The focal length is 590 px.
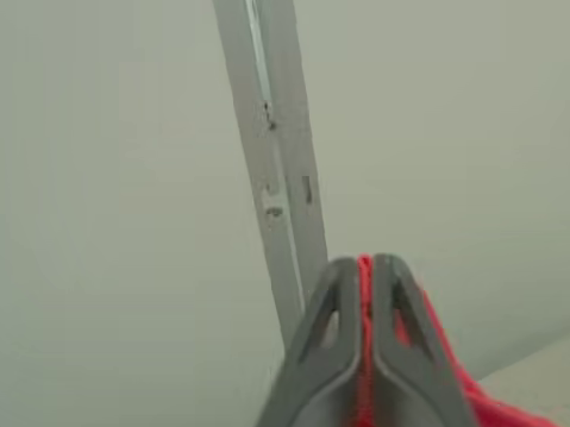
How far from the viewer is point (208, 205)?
0.493 meters

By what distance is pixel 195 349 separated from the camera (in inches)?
20.97

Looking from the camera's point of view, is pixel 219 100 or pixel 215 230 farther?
pixel 215 230

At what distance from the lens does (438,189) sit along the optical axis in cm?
55.2

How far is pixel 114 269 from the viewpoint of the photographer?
48.2 cm

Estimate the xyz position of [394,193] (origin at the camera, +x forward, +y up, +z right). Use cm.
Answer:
(53.8, 1.9, 10.2)

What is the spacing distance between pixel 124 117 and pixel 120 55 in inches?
1.72

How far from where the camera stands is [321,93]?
48.5 centimetres

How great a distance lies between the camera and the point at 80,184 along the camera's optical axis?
45.0cm

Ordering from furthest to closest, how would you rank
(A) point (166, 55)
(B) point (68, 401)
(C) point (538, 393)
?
(B) point (68, 401)
(C) point (538, 393)
(A) point (166, 55)

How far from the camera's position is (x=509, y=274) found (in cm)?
61.2

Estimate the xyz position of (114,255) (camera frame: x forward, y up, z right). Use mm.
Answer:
(478, -34, -135)

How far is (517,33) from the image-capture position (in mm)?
503

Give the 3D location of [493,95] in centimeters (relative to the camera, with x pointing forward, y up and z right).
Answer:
(52.6, 10.9, 19.2)

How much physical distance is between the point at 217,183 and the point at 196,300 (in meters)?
0.107

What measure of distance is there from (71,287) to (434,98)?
34.2 centimetres

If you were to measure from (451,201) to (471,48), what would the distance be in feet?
0.479

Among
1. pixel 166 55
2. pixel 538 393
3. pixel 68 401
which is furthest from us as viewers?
pixel 68 401

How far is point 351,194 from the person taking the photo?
0.534 metres

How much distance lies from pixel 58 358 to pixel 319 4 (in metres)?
0.354

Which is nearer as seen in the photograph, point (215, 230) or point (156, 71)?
point (156, 71)

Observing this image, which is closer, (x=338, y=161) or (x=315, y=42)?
(x=315, y=42)

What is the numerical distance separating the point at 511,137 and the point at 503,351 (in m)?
0.237
